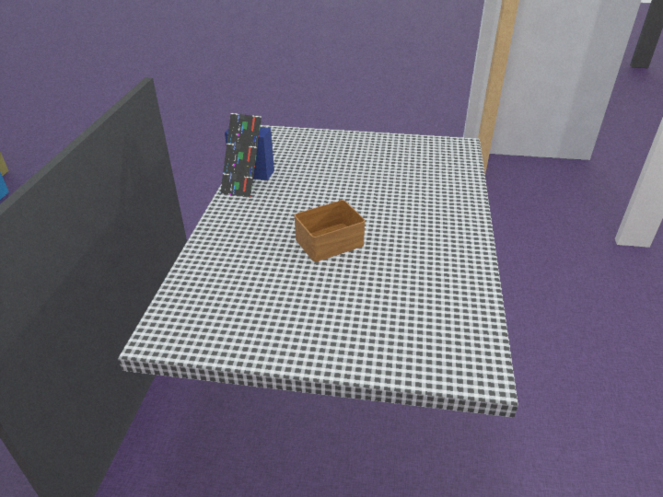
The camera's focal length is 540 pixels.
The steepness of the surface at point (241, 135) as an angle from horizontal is 55 degrees.
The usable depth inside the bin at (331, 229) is 2 inches.
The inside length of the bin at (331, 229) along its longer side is 4 inches.
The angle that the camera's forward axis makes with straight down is 52 degrees.
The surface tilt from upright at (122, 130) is 0 degrees.
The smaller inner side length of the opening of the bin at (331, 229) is 3 inches.
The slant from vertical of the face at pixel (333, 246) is 0 degrees.
